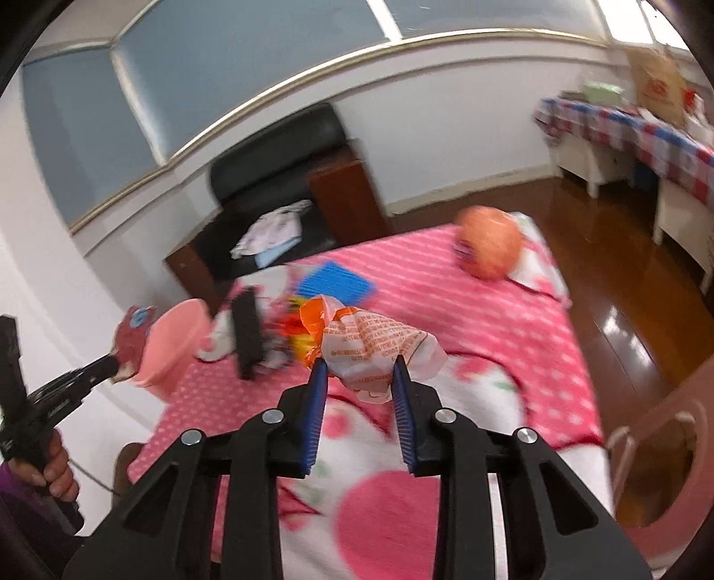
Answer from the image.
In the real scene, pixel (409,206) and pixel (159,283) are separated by 1.543 meters, point to point.
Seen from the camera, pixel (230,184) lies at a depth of 1.274 meters.
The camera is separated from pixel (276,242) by 0.979 meters.
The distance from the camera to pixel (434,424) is 0.071 meters.
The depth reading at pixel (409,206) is 1.609 meters.
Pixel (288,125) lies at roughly 1.173 meters from the camera.
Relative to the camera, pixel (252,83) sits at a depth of 1.098 meters.
